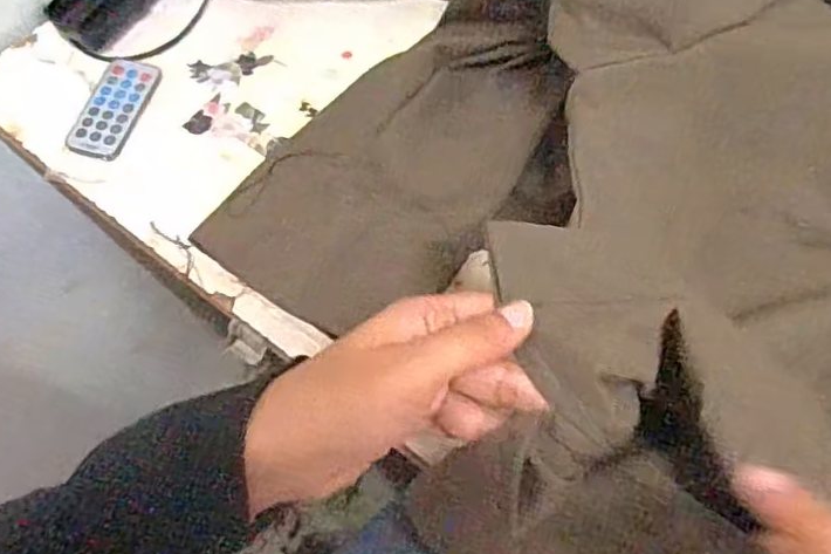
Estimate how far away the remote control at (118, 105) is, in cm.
50.6
